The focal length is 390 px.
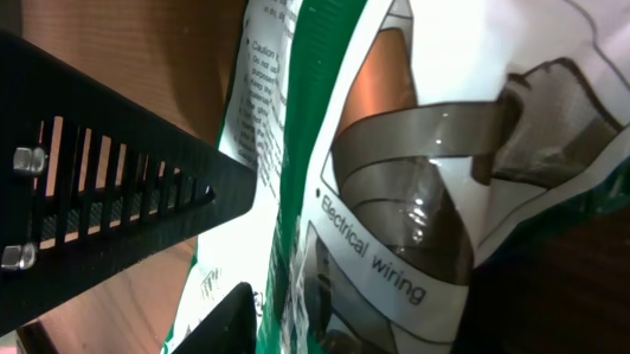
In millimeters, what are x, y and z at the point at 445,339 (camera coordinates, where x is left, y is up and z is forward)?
(-21, -26, 62)

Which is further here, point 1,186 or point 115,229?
point 115,229

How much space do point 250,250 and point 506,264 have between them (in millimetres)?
84

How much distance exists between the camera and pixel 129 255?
3.80 inches

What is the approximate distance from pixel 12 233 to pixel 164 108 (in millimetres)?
110

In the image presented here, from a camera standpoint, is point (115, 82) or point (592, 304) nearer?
point (592, 304)

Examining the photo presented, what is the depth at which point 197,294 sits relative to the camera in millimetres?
167

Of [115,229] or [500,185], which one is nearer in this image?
[500,185]

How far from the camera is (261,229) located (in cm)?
13.0

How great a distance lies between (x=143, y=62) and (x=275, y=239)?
0.401ft

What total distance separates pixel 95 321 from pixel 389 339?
0.295 m

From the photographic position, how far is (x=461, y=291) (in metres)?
0.062

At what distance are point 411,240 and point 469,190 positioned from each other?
1.3 centimetres

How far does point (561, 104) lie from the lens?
60mm

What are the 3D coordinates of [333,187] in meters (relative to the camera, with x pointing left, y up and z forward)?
(-0.004, -0.002, 0.078)

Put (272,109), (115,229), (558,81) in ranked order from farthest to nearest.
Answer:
(272,109) → (115,229) → (558,81)

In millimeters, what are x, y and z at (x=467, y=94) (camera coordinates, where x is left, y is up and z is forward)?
(-25, 14, 62)

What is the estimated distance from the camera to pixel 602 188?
62 millimetres

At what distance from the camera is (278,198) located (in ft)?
0.393

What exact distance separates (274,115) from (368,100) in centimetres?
5.2

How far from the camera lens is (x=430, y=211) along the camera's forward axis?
0.063 m

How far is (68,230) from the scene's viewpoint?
8.6cm

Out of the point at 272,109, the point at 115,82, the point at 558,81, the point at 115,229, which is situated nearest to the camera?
the point at 558,81
